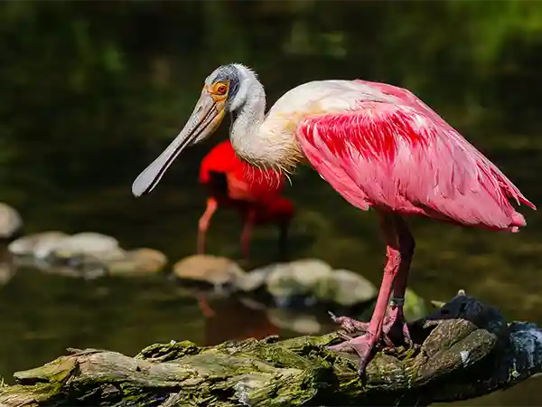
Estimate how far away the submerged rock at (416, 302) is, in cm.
1285.9
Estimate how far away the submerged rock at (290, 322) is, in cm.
1351.6
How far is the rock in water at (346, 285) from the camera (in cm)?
1375.8
